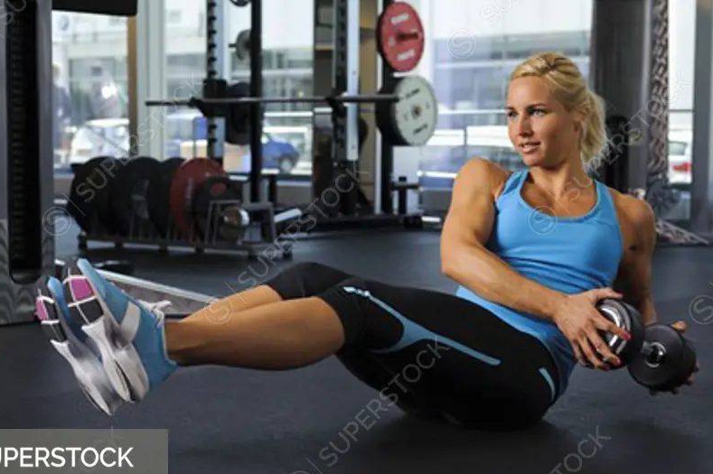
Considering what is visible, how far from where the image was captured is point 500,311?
1986mm

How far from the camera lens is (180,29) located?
381 inches

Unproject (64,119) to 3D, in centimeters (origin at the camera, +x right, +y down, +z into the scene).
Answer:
(-265, -107, 1046)

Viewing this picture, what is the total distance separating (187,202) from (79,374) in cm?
418

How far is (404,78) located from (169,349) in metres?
6.02

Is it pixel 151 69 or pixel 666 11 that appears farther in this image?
pixel 151 69

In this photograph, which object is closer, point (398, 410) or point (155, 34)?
point (398, 410)

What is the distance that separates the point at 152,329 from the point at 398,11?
20.2 feet

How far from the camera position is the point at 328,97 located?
6950 millimetres

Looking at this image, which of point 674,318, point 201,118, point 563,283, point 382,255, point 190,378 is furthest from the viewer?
point 201,118

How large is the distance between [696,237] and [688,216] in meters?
0.69

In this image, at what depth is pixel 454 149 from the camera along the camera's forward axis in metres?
9.24

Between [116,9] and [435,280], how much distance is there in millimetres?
1704

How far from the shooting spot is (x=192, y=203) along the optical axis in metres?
5.72

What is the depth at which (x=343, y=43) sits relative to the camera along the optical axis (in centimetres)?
720

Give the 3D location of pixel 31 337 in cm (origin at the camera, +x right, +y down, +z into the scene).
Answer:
(-93, 29, 326)

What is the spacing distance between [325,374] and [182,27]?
7.36m

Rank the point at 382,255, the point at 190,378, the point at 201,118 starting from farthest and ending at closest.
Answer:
the point at 201,118 → the point at 382,255 → the point at 190,378

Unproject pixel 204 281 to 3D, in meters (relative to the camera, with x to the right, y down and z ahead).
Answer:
(-0.62, 0.18, 4.64)

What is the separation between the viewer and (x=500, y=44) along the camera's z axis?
28.8ft

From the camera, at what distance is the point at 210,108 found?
6.42 m

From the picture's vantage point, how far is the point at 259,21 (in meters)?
6.51

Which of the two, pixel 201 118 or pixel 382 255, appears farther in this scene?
pixel 201 118
